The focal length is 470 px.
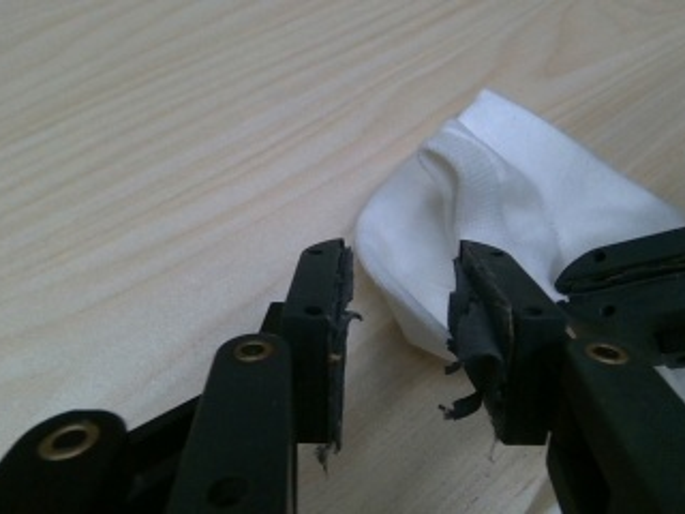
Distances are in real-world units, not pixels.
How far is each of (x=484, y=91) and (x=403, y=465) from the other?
0.424 ft

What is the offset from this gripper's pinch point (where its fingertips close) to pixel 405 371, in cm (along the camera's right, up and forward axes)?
(0.3, -2.4, 1.3)

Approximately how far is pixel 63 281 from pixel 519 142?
14.6cm

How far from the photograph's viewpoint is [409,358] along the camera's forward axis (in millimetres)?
128

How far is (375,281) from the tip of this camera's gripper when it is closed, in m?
0.009

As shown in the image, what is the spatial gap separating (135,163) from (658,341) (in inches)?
6.03

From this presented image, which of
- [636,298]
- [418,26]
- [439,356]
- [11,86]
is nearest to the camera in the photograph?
[636,298]

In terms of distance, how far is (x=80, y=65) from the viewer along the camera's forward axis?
17.5 cm

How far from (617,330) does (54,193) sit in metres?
0.16

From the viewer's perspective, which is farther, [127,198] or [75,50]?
[75,50]

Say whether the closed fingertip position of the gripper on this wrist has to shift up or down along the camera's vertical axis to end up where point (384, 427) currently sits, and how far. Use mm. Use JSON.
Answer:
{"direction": "down", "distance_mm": 36}

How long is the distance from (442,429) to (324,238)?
0.07 meters

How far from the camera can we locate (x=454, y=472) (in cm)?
11.5

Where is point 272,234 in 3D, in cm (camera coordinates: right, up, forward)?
(-2.1, 0.7, 14.5)

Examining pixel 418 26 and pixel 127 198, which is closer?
pixel 127 198

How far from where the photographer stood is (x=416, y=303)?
11.2cm

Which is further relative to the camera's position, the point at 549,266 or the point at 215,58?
the point at 215,58

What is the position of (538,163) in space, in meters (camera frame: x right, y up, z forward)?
(0.064, 0.030, 0.149)

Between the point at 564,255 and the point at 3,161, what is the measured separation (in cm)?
17.6

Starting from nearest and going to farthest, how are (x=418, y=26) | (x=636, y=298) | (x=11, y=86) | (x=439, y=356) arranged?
(x=636, y=298)
(x=439, y=356)
(x=11, y=86)
(x=418, y=26)

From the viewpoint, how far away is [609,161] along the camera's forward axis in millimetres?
170

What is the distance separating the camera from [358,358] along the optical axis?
0.13m

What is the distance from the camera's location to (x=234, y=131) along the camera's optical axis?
16.4cm

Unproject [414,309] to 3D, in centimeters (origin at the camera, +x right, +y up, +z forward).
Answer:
(1.7, -1.3, 11.0)

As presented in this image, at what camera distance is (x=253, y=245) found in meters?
0.14

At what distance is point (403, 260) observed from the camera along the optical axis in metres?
0.12

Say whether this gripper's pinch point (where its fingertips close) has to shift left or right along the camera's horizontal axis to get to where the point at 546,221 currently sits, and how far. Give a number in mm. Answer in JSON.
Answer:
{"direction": "right", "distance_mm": 46}
